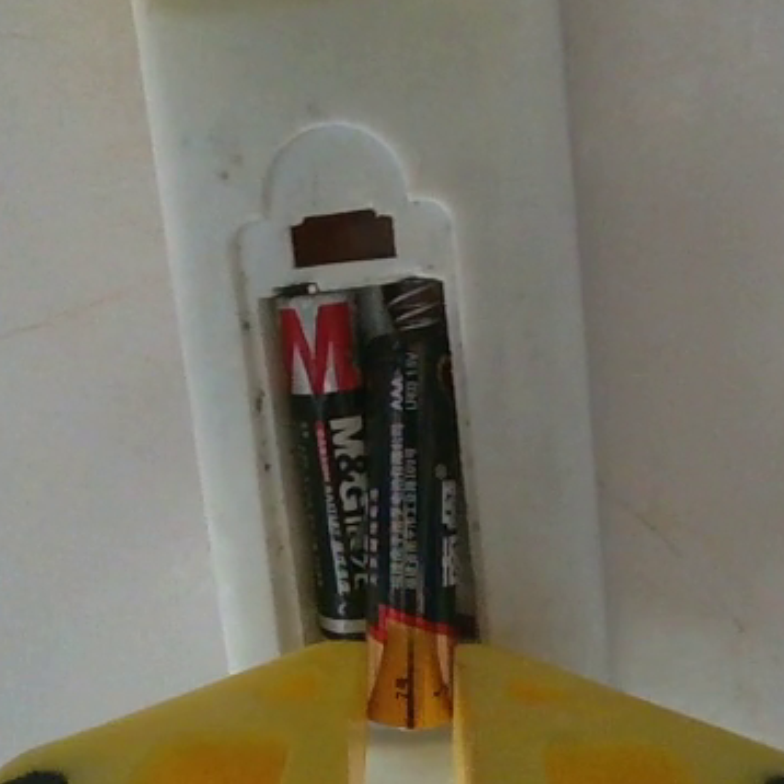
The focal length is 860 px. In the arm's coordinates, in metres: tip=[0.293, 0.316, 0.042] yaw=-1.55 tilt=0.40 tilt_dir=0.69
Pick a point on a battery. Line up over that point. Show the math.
Battery: at (314, 320)
Where the gripper would land: (413, 683)
Error right in the image ≈ -0.011 m
Error up in the image ≈ 0.040 m
Image right, in the arm's axes = (cos(yaw), sin(yaw)) = (cos(-1.55), sin(-1.55)) = (0.021, -1.000)
Image up, in the arm's axes = (-sin(yaw), cos(yaw)) = (1.000, 0.021)
Move = error right × image right + error up × image up = -0.011 × (0.021, -1.000) + 0.040 × (1.000, 0.021) = (0.040, 0.012) m
Target = tip + move = (0.293, 0.316) + (0.040, 0.012) = (0.333, 0.328) m
Length of the move = √(0.040² + 0.012²) = 0.042 m
Already lined up (within 0.02 m)? 0.042 ≥ 0.02, so no
